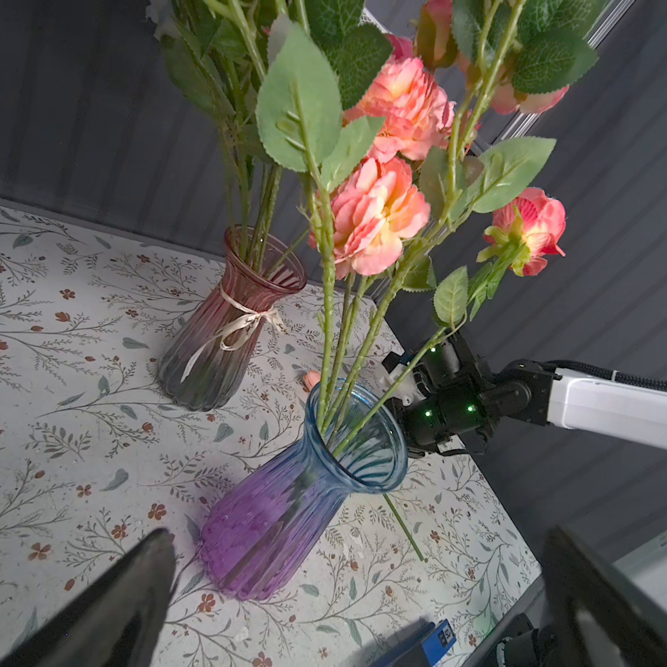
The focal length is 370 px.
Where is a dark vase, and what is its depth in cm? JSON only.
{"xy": [200, 369], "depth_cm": 44.1}
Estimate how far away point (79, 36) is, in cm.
46.0
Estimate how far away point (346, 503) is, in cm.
53.6
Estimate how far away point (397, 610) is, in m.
0.474
